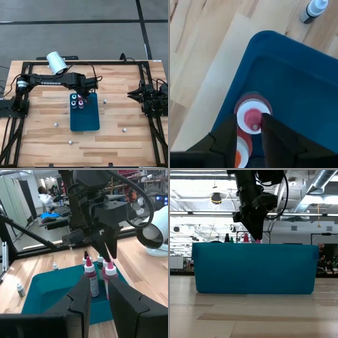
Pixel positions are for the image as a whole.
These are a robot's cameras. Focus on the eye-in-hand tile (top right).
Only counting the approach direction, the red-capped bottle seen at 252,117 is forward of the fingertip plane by 0.011 metres.
